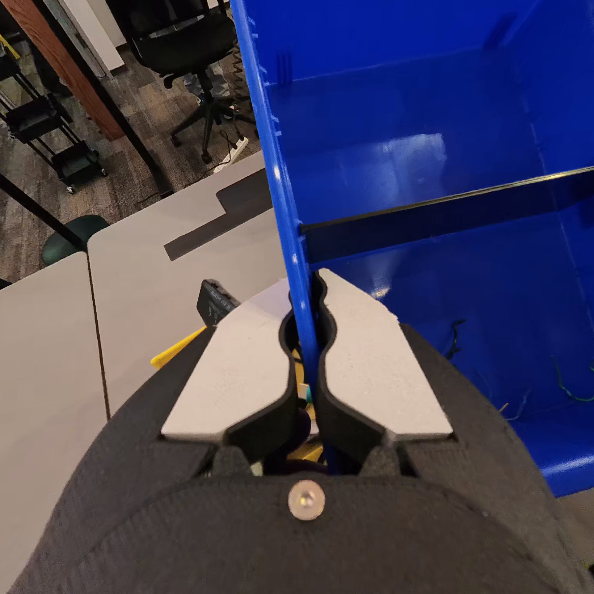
Guess how far the spot at <108, 212> is from the lens. Give it in inches.
about 72.8 inches
Depth-wise, which is further back, the spot at <79, 349> or the spot at <229, 60>?
the spot at <229, 60>
depth of the spot at <415, 255>
Give it in inches.
about 7.6 inches
depth from camera for the spot at <434, 194>
Give it in inches.
about 7.8 inches
Which lies at the greater depth: the spot at <268, 137> or the spot at <25, 550>?
the spot at <25, 550>
How far is the spot at <434, 194> away from the spot at <268, 137>? Give it in inches.
about 5.7 inches
Compute the norm of the vector from the spot at <25, 550> to the spot at <415, 255>. Give it in inches.
about 20.6 inches
